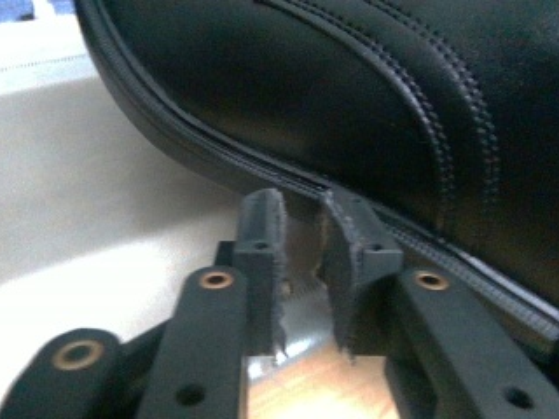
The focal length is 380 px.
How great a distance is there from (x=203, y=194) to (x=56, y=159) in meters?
0.085

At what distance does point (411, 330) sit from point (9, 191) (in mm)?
207

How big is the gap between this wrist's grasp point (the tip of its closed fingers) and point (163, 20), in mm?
78

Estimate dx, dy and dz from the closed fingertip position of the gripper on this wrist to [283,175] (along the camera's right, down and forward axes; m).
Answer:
(-0.004, -0.018, 0.004)

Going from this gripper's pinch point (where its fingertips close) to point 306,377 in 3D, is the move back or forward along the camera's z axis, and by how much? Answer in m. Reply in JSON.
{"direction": "forward", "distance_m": 0.043}

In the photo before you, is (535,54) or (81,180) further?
(81,180)

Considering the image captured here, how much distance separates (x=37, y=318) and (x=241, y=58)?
0.448ft

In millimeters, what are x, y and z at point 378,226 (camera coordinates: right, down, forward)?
(22, 4, 86)

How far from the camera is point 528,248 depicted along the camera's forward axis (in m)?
0.100

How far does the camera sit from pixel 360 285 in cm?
7.6

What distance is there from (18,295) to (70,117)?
4.58 inches

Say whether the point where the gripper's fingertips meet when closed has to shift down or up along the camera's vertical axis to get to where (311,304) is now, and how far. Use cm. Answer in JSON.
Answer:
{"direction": "down", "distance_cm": 3.6}

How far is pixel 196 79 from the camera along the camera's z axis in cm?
11.8

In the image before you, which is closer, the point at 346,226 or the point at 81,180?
the point at 346,226

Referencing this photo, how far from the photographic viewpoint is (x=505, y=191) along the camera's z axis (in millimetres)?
95

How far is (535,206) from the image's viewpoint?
0.095 meters

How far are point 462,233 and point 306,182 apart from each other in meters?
0.045

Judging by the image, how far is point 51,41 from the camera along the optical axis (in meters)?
0.272

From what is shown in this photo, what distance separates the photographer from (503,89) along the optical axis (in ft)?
0.287

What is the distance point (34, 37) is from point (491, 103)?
0.312 meters

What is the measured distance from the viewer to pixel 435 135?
0.094 metres

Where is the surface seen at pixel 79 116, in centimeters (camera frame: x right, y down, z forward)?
(-12.4, -5.8, 22.8)

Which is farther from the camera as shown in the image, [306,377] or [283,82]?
[306,377]

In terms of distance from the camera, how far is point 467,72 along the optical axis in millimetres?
88

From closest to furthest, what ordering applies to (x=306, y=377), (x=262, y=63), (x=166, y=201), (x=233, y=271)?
(x=233, y=271), (x=262, y=63), (x=306, y=377), (x=166, y=201)

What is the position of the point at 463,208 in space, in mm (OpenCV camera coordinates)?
(48, 0, 100)

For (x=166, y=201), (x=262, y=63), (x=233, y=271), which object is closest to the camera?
(x=233, y=271)
